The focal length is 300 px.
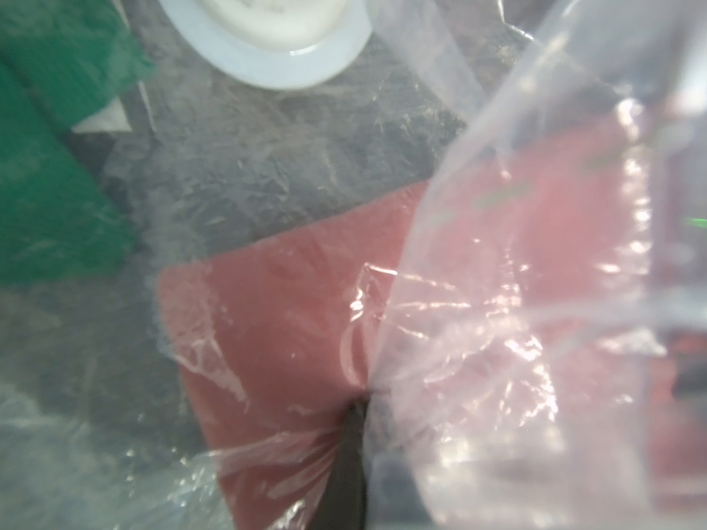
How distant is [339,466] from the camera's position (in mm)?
69

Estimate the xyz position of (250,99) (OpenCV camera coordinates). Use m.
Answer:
(-0.032, -0.049, 0.092)

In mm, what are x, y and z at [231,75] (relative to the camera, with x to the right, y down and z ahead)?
(-36, -53, 88)

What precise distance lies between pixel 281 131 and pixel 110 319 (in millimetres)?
73

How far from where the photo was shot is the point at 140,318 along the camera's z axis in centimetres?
8.9

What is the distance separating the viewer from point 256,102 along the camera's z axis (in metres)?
0.093

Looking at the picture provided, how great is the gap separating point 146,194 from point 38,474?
7.8cm

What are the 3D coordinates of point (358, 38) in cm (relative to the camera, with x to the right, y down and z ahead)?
(0.2, -7.2, 9.8)

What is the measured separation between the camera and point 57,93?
88 mm

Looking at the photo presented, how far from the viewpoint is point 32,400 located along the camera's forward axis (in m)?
0.082

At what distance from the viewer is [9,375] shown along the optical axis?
0.260ft

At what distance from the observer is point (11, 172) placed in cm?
8.2

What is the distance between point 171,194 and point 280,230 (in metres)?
0.032

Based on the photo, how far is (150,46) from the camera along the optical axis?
81 mm

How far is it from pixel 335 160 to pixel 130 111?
59mm

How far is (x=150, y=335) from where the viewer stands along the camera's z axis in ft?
0.295
